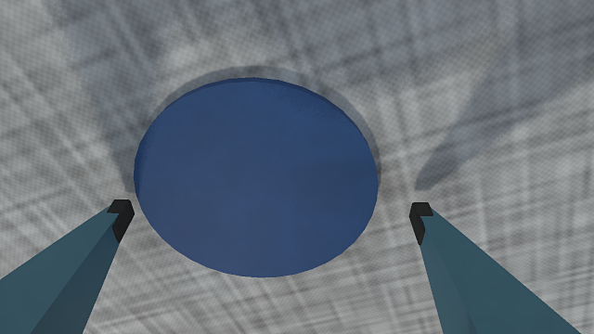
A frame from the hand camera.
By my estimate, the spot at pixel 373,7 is 11.3 centimeters from the camera.
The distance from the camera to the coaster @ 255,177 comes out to 14.2 centimeters.
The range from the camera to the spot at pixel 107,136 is 13.6 centimeters.
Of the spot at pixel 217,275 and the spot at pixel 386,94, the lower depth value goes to the spot at pixel 386,94.
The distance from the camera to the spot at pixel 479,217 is 15.8 centimeters.
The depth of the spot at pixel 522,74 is 12.4 centimeters.
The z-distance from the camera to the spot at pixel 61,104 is 12.9 centimeters.
